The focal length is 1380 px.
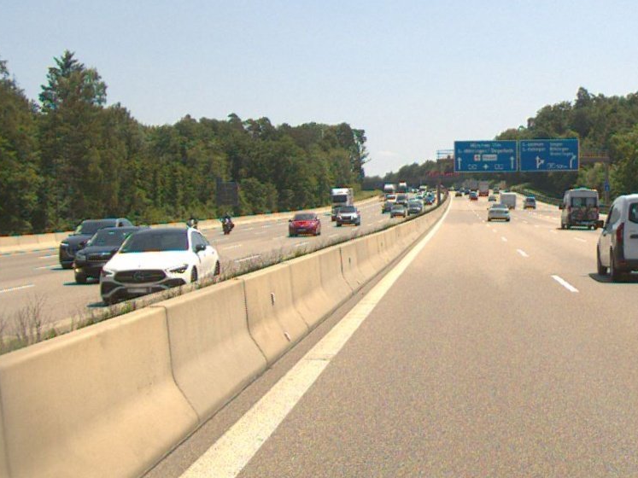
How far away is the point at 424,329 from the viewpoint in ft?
56.6

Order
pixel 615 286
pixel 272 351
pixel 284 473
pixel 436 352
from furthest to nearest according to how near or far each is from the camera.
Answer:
pixel 615 286
pixel 436 352
pixel 272 351
pixel 284 473

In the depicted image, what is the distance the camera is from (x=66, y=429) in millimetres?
7080

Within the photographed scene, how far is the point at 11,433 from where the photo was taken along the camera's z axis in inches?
248

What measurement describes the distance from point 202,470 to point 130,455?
48cm

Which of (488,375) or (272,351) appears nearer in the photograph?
(488,375)

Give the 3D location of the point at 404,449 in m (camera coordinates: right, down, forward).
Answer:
(0.54, 1.27, 8.79)

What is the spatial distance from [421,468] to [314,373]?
462 cm

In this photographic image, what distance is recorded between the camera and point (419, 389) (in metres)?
11.6

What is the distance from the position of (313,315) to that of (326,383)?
5.26 metres

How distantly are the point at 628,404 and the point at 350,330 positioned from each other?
6637 millimetres

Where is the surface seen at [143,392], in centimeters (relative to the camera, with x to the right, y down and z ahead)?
(-107, 90, 870)

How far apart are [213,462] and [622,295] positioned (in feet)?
55.8

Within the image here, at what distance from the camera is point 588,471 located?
314 inches

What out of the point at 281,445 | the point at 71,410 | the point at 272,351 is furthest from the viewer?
the point at 272,351

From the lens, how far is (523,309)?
2054cm

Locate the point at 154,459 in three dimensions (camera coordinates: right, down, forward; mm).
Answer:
(-939, 1210, 8160)

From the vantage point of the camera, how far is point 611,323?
59.9ft

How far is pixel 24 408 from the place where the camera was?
650 centimetres

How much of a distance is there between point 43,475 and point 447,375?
6.42 metres

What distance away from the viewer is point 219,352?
11.5 metres

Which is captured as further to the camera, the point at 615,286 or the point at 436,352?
the point at 615,286

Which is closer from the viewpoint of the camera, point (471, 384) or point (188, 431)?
point (188, 431)
